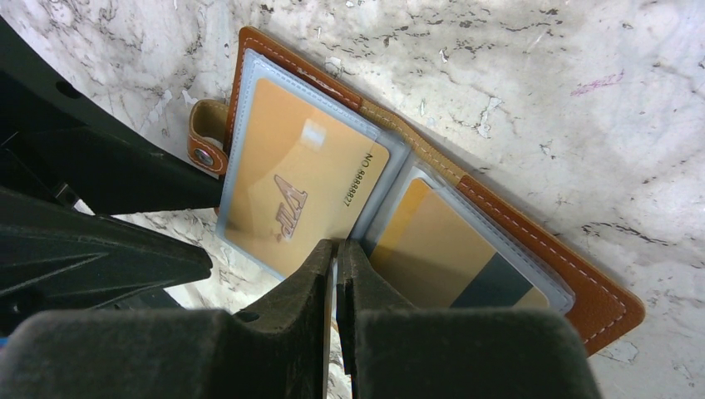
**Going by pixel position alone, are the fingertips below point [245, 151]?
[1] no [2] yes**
2

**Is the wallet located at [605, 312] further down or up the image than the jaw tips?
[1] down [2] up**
1

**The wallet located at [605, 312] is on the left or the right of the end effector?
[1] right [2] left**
1

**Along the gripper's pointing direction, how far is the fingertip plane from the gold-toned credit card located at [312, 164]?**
0.6 inches

